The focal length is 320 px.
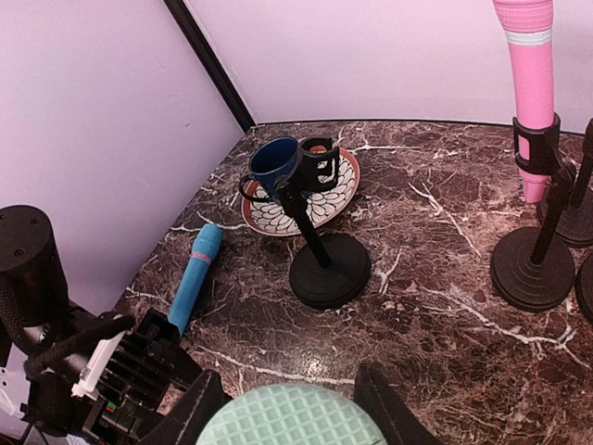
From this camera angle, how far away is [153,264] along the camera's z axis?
60.2 cm

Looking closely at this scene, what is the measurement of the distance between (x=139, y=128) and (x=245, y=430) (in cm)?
68.0

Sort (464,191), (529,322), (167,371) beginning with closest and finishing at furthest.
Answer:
(167,371)
(529,322)
(464,191)

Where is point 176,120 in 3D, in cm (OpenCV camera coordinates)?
(-26.2, -24.2, 68.9)

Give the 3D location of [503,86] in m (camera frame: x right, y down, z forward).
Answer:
(0.372, -0.235, 0.426)

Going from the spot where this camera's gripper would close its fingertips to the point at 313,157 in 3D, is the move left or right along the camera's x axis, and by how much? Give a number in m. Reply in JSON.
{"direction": "right", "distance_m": 0.023}

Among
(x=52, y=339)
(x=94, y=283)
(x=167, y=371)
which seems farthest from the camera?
(x=94, y=283)

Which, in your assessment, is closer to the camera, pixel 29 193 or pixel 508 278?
pixel 508 278

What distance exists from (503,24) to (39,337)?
37.1 centimetres

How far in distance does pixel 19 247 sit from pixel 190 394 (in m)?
0.143

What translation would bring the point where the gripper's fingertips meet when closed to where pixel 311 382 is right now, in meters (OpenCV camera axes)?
(0.027, 0.131, 0.240)

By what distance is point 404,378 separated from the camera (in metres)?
0.295

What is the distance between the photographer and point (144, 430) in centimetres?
14.7

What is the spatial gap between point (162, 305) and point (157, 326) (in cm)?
35.2

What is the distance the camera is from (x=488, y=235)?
35.3 centimetres

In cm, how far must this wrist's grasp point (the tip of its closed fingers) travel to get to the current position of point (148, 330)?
13.2

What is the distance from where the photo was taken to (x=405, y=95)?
21.85 inches

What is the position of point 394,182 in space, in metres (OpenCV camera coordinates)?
(0.168, -0.065, 0.482)

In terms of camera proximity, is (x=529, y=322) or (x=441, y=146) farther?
(x=441, y=146)

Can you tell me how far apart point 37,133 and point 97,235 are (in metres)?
0.243

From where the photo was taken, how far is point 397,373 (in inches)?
11.88

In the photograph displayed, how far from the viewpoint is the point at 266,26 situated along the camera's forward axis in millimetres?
576

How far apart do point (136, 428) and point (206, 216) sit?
1.659ft

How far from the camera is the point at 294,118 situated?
76.4cm

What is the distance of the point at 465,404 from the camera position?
0.248 metres

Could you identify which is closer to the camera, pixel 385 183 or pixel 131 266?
pixel 385 183

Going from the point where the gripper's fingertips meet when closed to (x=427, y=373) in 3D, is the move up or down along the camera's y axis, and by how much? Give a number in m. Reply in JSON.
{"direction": "down", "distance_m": 0.106}
